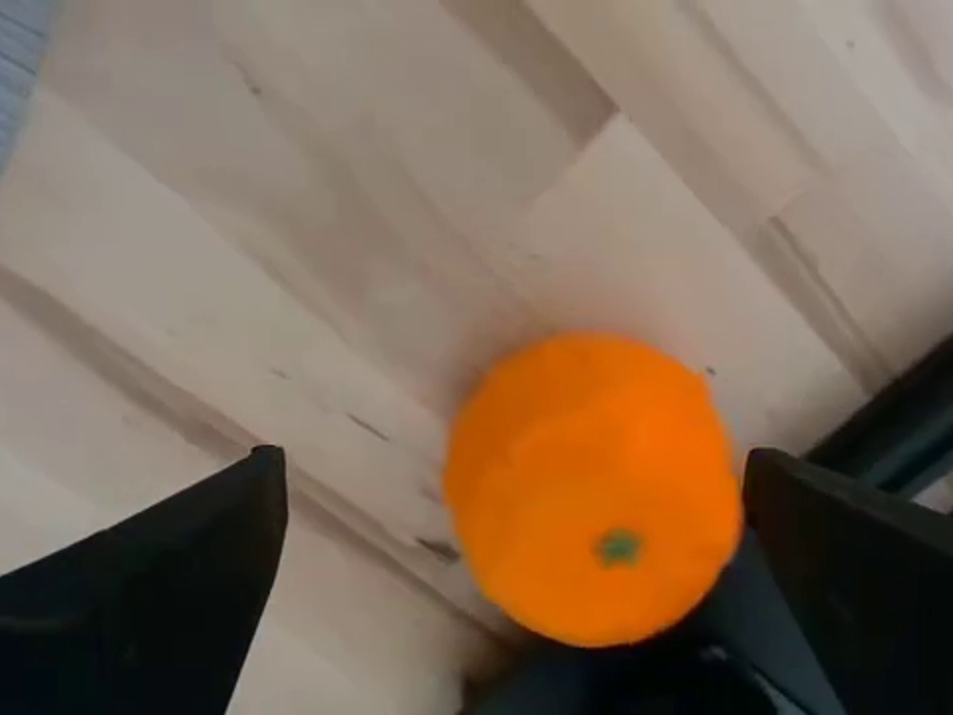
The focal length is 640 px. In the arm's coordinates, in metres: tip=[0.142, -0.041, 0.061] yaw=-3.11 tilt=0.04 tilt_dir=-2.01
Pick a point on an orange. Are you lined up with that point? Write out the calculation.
Orange: at (592, 487)
Spot straight below the gripper: (499, 344)
Gap right in the image ~ 0.017 m
Gap up in the image ~ -0.018 m
Image right, in the arm's axes = (cos(yaw), sin(yaw)) = (cos(-3.11), sin(-3.11)) = (-1.000, -0.032)
Image up, in the arm's axes = (-sin(yaw), cos(yaw)) = (0.032, -1.000)
Move = gap right * image right + gap up * image up = 0.017 * (-1.000, -0.032) + (-0.018) * (0.032, -1.000) = (-0.018, 0.017) m
Target = tip + move = (0.142, -0.041) + (-0.018, 0.017) = (0.124, -0.024) m
Length of the move = sqrt((-0.018)**2 + 0.017**2) = 0.025 m
Lined up (within 0.02 m)? 0.025 >= 0.02, so no
